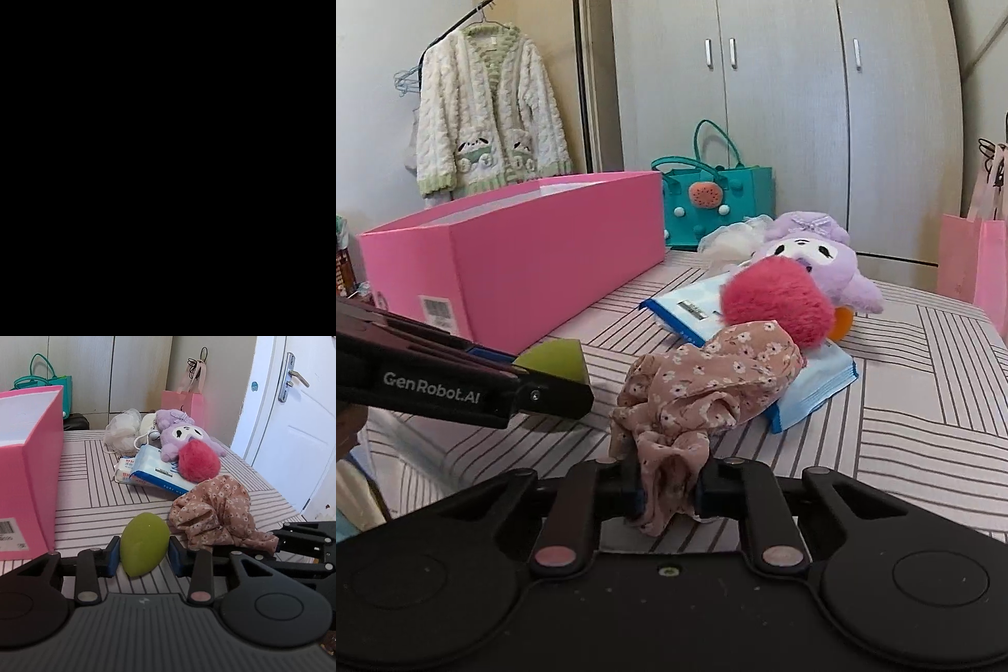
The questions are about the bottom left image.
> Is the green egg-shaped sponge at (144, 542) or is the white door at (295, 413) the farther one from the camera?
The white door.
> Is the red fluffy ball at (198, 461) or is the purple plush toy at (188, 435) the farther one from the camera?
The purple plush toy.
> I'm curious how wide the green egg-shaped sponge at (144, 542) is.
Roughly 3.9cm.
